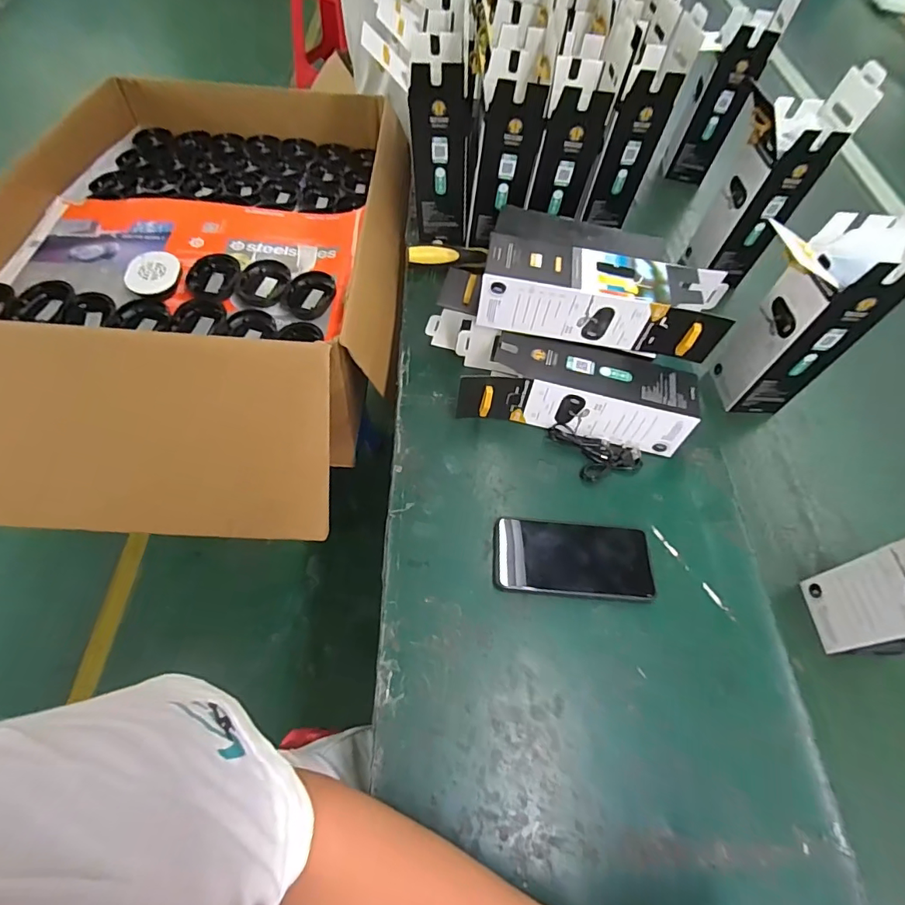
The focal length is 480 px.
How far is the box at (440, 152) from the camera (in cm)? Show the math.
Opposite edges: (447, 36), (447, 244)
True span across the view ≈ 29.2 cm
Span in pixels = 244 - 36 = 208 px
Depth = focal length · true span / span in pixels = 480 · 29.2 / 208 = 67.4 cm
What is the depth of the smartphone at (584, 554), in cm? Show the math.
Opposite edges: (493, 553), (651, 566)
True span across the view ≈ 16.4 cm
Span in pixels = √((651 - 493)² + (566 - 553)²) = 159 px
Depth = focal length · true span / span in pixels = 480 · 16.4 / 159 = 49.5 cm
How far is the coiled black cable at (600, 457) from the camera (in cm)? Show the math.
Opposite edges: (548, 433), (641, 465)
True span across the view ≈ 11.6 cm
Span in pixels = √((641 - 548)² + (465 - 433)²) = 98 px
Depth = focal length · true span / span in pixels = 480 · 11.6 / 98 = 56.8 cm
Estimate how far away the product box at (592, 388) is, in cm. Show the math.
Opposite edges: (464, 376), (700, 422)
True span across the view ≈ 28.7 cm
Span in pixels = √((700 - 464)² + (422 - 376)²) = 240 px
Depth = focal length · true span / span in pixels = 480 · 28.7 / 240 = 57.4 cm
